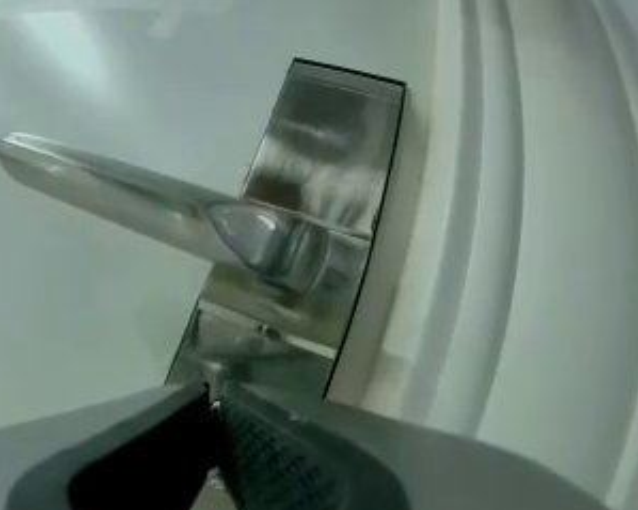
1. Depth reading at the surface at 203,308?
Around 135 millimetres.
2. The lock plate at 316,190 is how far from the camera?
Around 157 millimetres.
3. Between the lock plate at 316,190 and the surface at 208,169, how far is it?
Around 60 millimetres.
4. dist the surface at 348,325 to the metal handle at 154,201?
Around 95 millimetres.
5. Would the metal handle at 154,201 be more than 60 millimetres from the camera in this shot?
Yep.
6. Where along the depth axis is the surface at 348,325, counting from the camera?
Around 143 millimetres.
7. How far is the surface at 459,423 located from the surface at 43,112?
Around 297 millimetres.
8. Looking at this photo, what's the depth of the surface at 459,423?
Around 113 millimetres.
